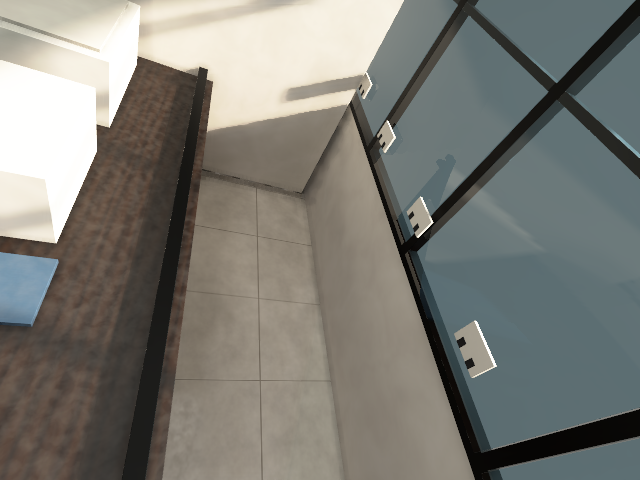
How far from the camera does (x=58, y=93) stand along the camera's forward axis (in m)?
1.365

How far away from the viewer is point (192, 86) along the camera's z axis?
7.867ft

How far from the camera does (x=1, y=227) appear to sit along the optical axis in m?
1.246

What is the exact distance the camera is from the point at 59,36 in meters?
1.529

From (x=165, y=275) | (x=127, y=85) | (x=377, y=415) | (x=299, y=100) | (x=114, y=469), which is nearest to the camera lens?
(x=114, y=469)

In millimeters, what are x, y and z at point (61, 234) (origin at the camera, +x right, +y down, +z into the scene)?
(-1019, -22, 1379)

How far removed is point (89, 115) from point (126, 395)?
3.702 feet

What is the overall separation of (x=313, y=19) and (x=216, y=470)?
276.1cm

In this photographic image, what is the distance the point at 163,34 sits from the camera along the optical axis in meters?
2.272

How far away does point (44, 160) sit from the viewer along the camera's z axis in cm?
115.4

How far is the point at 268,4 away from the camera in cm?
221.7

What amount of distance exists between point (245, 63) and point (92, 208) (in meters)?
1.545

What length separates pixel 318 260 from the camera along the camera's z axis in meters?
2.978

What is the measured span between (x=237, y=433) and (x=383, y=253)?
133.5 centimetres

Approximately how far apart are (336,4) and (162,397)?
94.87 inches

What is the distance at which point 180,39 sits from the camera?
230.7cm

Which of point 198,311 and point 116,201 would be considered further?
point 198,311

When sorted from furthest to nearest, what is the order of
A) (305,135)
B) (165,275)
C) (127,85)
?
(305,135) → (127,85) → (165,275)

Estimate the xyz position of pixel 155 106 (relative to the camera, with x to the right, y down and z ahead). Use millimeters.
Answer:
(-988, -802, 2103)

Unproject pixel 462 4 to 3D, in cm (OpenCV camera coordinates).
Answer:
(74.0, -122.3, 181.8)

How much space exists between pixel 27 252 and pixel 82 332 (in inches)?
15.19

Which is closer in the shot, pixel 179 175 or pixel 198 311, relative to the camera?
pixel 179 175

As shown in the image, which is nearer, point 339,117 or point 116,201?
point 116,201
